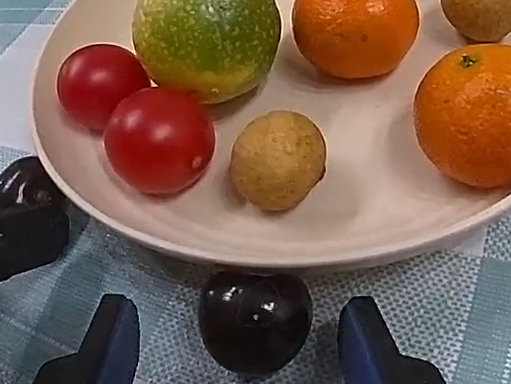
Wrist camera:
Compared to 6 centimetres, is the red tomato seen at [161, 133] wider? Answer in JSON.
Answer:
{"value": false}
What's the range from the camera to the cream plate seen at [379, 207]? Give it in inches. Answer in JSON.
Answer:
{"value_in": 5.9}
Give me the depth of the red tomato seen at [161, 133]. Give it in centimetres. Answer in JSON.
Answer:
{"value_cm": 15.5}
